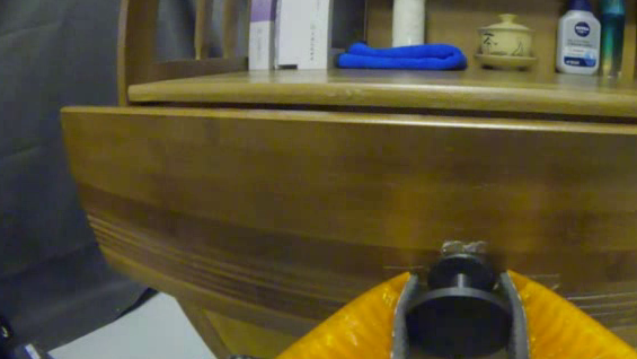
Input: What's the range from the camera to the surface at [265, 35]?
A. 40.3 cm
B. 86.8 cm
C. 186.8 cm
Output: A. 40.3 cm
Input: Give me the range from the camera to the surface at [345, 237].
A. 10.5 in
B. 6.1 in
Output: B. 6.1 in
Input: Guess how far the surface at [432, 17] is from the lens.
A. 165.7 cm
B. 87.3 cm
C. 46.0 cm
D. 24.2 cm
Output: C. 46.0 cm
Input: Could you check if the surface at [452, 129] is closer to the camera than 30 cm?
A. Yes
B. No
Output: A. Yes
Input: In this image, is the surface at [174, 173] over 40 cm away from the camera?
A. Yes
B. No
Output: B. No
